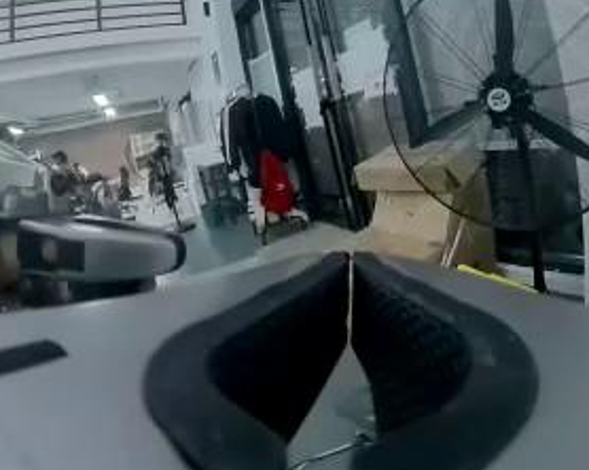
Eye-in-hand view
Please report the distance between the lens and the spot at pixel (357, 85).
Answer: Its depth is about 6.8 feet.
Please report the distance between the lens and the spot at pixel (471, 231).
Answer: Its depth is about 4.2 feet.
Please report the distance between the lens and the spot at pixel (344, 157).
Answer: Its depth is about 8.1 feet.
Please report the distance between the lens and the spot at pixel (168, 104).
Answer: Its depth is about 15.3 feet.
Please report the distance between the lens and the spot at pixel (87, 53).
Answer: Its depth is about 11.3 feet.
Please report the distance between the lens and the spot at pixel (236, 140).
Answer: Its depth is about 9.9 feet.
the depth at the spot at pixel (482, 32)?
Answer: Its depth is about 2.2 feet.
